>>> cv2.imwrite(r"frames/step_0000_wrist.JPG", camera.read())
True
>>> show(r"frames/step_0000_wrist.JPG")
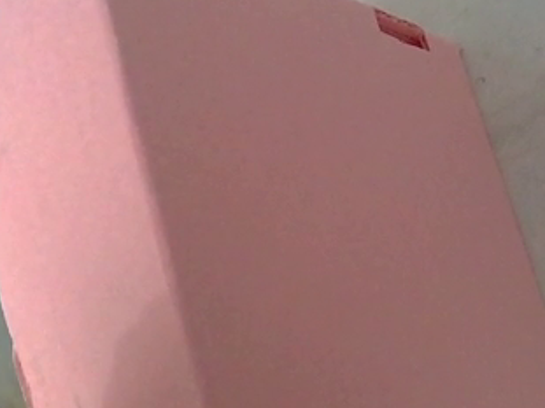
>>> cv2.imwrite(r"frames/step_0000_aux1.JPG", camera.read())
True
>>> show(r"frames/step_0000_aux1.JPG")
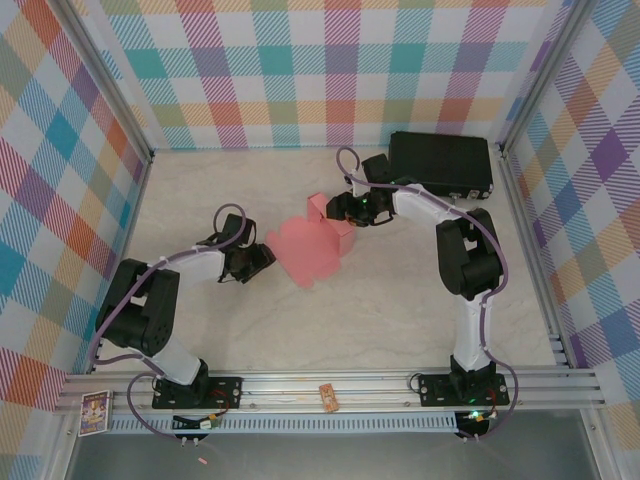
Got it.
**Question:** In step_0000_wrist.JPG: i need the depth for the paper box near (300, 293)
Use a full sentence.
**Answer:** The image puts the paper box near (300, 293) at a depth of 8.8 centimeters.

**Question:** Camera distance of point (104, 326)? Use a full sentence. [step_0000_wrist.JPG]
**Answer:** Seen from the camera, point (104, 326) lies at a depth of 8.4 centimeters.

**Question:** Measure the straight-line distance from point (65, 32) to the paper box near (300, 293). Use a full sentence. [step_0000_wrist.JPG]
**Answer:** From point (65, 32) to the paper box near (300, 293) it is 4.4 centimeters.

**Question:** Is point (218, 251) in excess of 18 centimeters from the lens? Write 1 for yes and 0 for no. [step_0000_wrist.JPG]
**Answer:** 0

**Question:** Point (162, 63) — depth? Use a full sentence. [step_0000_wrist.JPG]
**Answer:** The camera depth at point (162, 63) is 8.6 centimeters.

